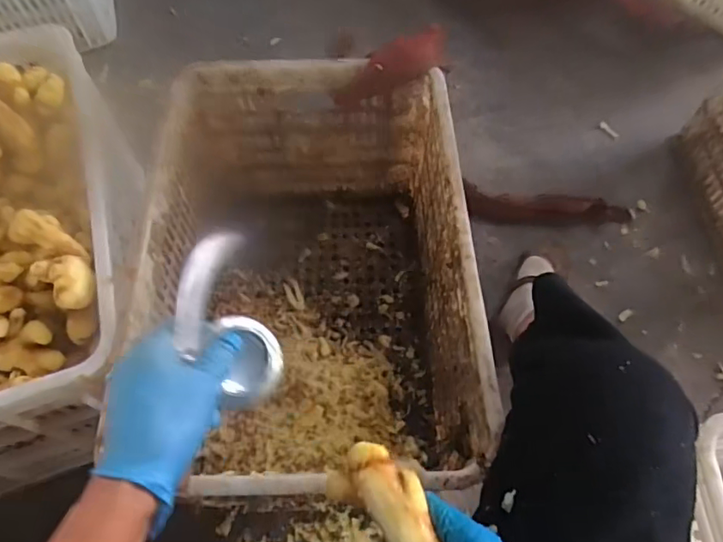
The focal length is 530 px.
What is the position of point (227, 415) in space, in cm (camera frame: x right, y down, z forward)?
(-18.0, 19.4, 72.1)

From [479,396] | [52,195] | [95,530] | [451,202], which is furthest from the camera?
[52,195]

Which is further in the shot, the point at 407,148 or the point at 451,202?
the point at 407,148

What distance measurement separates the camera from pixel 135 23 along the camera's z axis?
1.141 m

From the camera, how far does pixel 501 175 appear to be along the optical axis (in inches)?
37.48

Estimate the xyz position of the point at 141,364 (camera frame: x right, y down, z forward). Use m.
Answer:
(-0.137, 0.059, 0.337)

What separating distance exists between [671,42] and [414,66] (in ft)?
2.373

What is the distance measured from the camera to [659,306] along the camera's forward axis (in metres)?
0.833

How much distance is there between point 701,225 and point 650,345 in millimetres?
243

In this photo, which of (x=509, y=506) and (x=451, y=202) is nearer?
(x=509, y=506)

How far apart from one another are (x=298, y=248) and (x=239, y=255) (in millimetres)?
96

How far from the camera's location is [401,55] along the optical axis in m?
0.675

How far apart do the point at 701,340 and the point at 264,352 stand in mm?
719

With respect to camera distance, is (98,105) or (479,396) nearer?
(479,396)

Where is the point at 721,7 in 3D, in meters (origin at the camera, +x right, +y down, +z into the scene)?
(0.739, -0.541, 1.085)

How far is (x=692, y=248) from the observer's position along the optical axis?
2.869ft

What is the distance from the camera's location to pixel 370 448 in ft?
1.132

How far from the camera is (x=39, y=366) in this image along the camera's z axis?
0.558 meters

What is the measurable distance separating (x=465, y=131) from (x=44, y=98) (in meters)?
0.703

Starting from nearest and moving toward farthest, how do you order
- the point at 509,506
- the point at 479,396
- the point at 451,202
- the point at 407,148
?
1. the point at 509,506
2. the point at 479,396
3. the point at 451,202
4. the point at 407,148

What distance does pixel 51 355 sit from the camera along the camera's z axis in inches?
22.03

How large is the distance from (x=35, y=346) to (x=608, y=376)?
0.543 meters

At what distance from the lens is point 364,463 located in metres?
0.340
